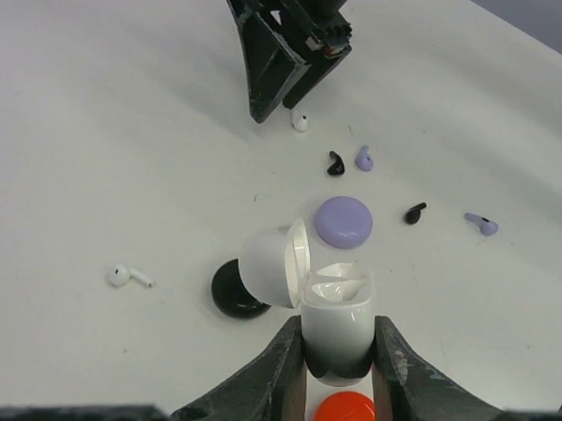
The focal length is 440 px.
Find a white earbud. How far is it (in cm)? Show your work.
Pixel: (118, 275)
Edges: (108, 275), (146, 276)
Size in pixels = sqrt((146 - 108)^2 + (276 - 275)^2) = 38 px
Real size ≈ 2.7 cm
Depth = focal length * real size / size in pixels = 440 * 2.7 / 38 = 31.3 cm
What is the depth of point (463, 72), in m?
0.556
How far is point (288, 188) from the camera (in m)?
0.408
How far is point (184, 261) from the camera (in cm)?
35.0
